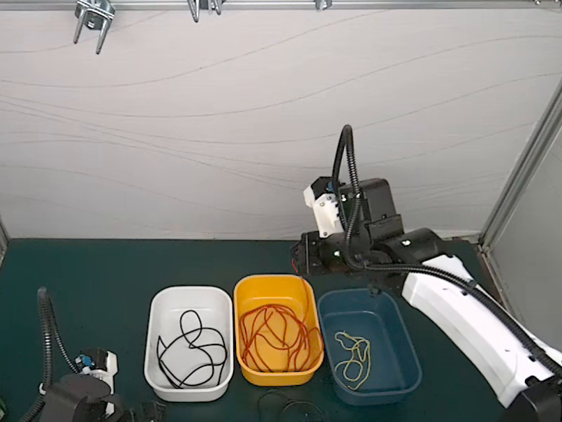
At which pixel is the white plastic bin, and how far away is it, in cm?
(189, 348), 102.0 cm
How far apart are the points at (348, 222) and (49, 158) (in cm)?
69.6
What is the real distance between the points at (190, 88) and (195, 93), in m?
0.013
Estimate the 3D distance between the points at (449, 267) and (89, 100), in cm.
73.5
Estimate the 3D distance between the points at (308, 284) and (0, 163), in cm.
70.2
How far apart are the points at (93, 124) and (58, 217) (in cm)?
28.0
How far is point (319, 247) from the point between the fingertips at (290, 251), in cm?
11.2
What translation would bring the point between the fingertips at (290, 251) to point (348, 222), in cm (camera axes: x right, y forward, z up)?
5.5, -18.6, 2.6
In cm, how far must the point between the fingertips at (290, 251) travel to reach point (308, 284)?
22.1
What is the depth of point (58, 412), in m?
0.536
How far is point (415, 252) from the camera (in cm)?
61.3
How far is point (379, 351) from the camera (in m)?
1.035
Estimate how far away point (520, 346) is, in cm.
51.5
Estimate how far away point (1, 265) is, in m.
1.188
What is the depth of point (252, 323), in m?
1.053
